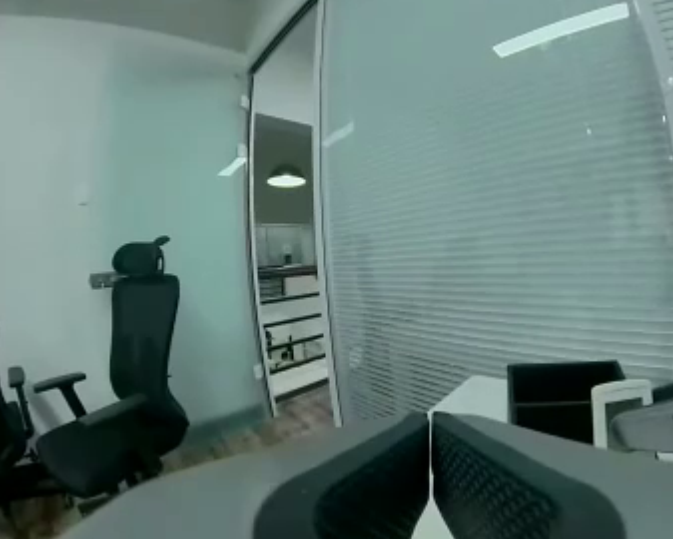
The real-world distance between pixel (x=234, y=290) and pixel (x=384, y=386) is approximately 1.31 m.
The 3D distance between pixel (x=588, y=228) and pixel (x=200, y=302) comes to 1.96 m.
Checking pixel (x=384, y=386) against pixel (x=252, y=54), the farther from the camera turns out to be pixel (x=252, y=54).
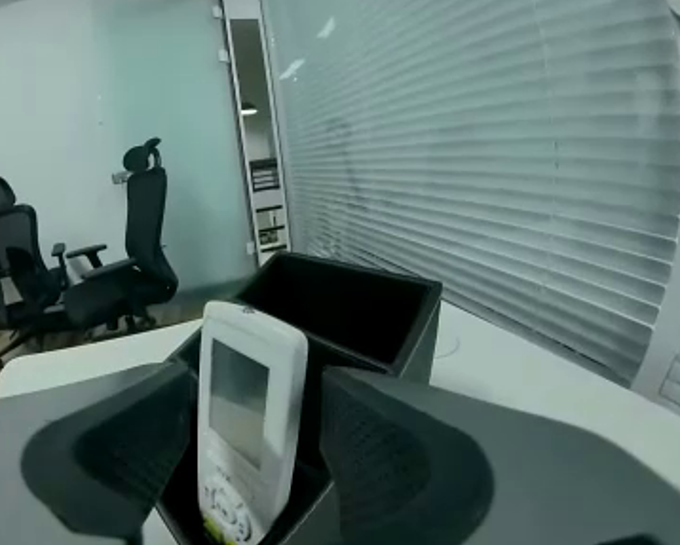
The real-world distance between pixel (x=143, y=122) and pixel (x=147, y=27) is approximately 0.70 m.
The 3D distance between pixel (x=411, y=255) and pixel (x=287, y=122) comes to 0.70 m.
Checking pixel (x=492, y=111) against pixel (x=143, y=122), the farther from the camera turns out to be pixel (x=143, y=122).
